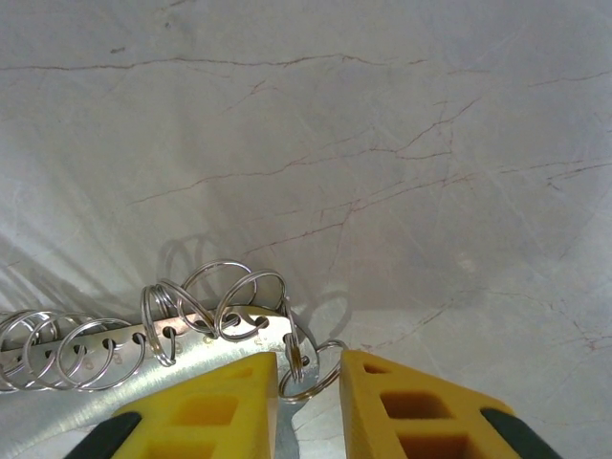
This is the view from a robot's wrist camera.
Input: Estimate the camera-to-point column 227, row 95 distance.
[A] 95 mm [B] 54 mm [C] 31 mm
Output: [A] 95 mm
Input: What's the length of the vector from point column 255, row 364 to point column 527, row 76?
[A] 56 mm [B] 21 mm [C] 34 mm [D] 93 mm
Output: [D] 93 mm
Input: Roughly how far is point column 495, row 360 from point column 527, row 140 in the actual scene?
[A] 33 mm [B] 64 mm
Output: [B] 64 mm
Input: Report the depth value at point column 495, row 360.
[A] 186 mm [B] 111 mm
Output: [B] 111 mm
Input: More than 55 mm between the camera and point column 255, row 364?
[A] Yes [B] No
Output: [A] Yes
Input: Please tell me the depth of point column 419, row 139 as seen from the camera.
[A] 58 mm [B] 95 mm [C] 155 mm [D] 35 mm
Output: [B] 95 mm
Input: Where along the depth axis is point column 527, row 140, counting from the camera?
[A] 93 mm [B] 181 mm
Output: [A] 93 mm
